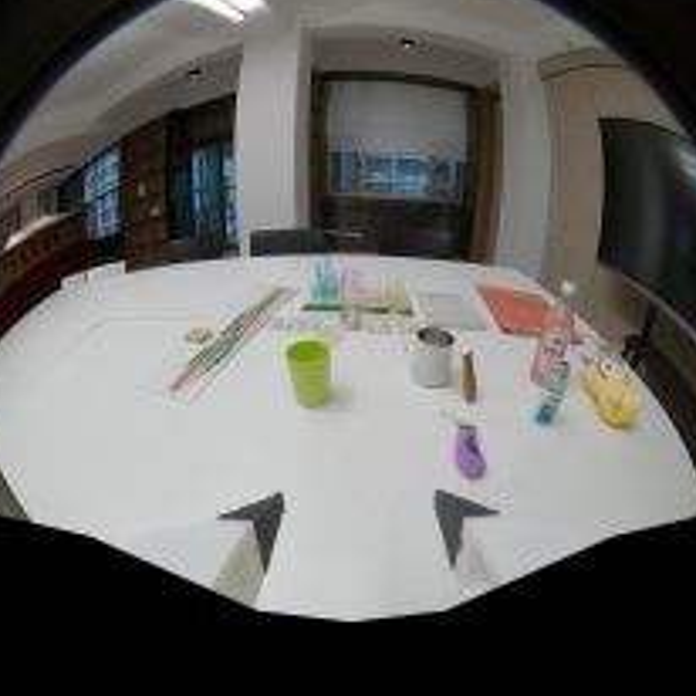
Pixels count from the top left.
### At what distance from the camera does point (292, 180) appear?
2.455 meters

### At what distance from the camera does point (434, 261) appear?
1.353 meters

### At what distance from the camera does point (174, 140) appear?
3.681 meters

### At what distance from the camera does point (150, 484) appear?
0.315 meters

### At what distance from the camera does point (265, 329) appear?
0.720 meters

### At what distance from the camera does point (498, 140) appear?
3.101 meters

